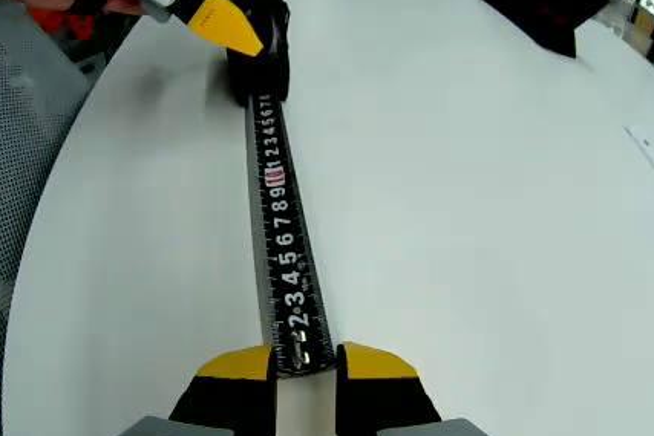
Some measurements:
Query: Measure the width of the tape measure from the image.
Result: 27 millimetres.
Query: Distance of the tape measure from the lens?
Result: 152 millimetres.
